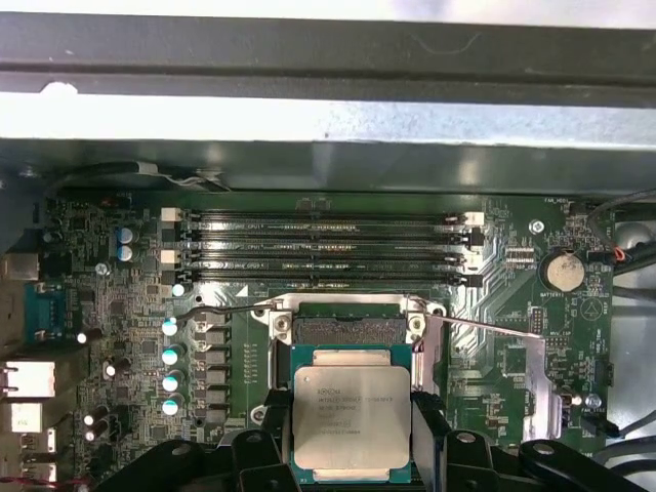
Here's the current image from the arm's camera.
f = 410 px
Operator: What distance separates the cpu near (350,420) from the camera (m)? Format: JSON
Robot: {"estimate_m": 0.143}
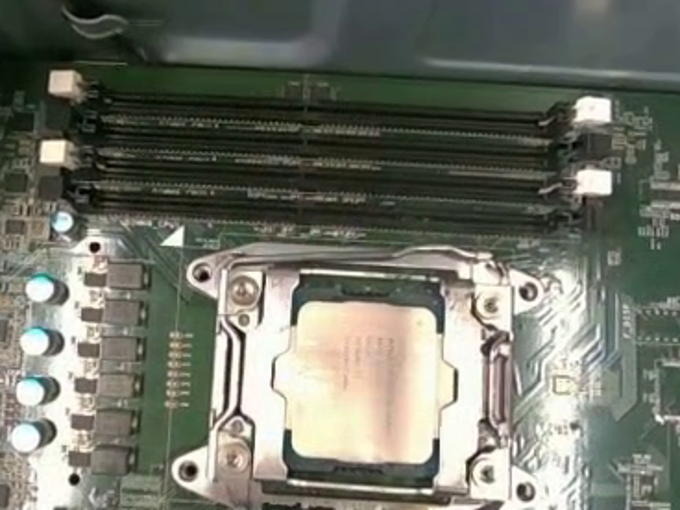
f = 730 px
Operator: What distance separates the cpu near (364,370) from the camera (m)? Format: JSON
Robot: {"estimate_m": 0.205}
